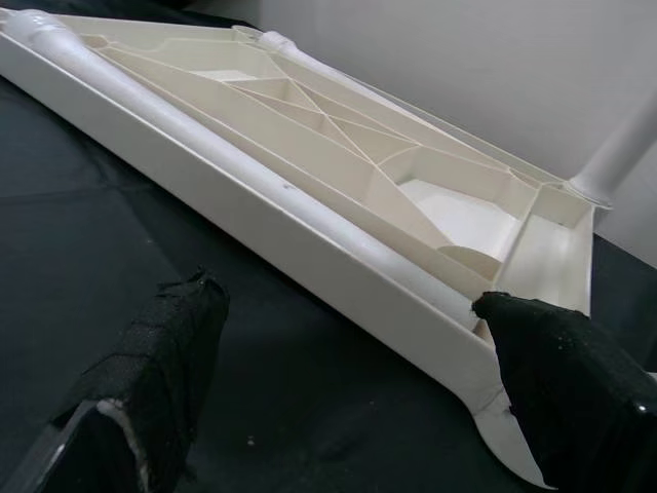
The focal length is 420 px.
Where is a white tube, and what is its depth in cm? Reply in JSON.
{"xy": [630, 141], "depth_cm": 40.9}
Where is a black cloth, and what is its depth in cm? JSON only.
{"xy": [315, 408], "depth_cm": 17.1}
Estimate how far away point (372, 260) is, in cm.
19.2
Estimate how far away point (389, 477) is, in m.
0.157
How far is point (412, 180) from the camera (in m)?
0.376
